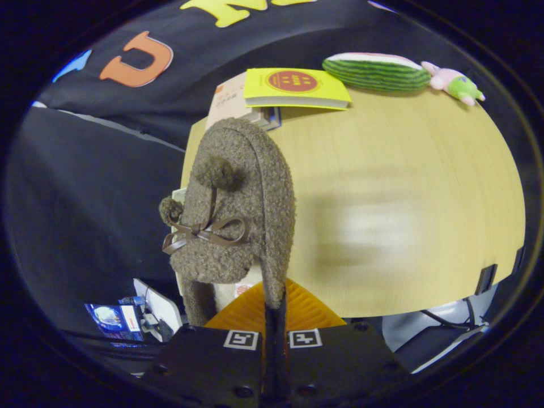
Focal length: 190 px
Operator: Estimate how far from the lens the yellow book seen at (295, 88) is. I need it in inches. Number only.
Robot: 14
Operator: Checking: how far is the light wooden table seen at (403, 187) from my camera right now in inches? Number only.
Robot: 12
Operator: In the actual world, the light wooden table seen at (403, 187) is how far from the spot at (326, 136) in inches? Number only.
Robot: 9
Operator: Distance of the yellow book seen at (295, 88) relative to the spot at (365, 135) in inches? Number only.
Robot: 8
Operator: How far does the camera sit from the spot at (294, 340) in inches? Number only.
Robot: 2
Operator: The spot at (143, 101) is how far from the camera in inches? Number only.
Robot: 22
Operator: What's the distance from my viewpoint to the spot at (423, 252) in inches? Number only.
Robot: 10
